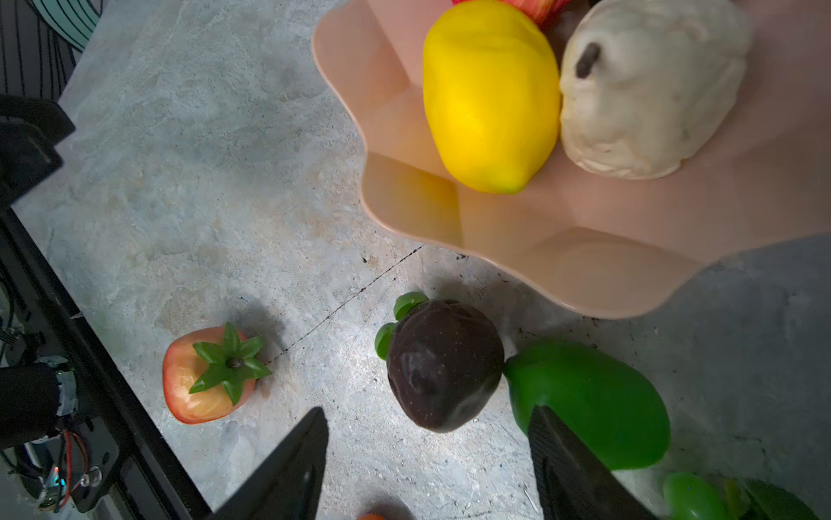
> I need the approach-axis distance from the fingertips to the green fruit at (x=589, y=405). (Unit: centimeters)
1.7
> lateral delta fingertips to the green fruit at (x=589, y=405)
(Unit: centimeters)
6.6 right
